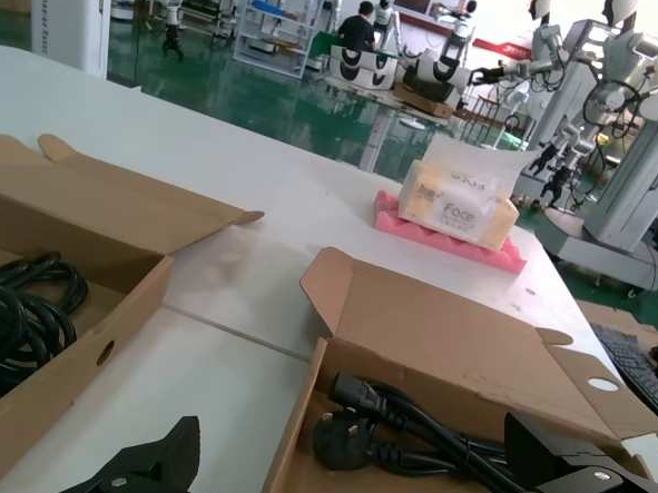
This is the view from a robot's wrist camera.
The distance between the camera and the spot at pixel x=438, y=427 comes out to 0.30 metres.
The distance between the camera and the keyboard at x=647, y=377 comes out to 1.18 metres.
Measured from the camera, the spot at pixel x=359, y=143 is 4.27 metres away.
In this image, the depth of the spot at pixel x=546, y=86 is roughly 3.04 metres.
Going straight from the white carton at x=452, y=215 to the keyboard at x=647, y=377 covers 1.00 metres.
The estimated depth of the white carton at x=452, y=215 from the camera is 0.61 metres.
Between the spot at pixel x=541, y=79 and the spot at pixel x=67, y=166, the greater distance from the camera belongs to the spot at pixel x=541, y=79.
The spot at pixel x=438, y=427 and the spot at pixel x=624, y=19 are 2.55 metres apart.
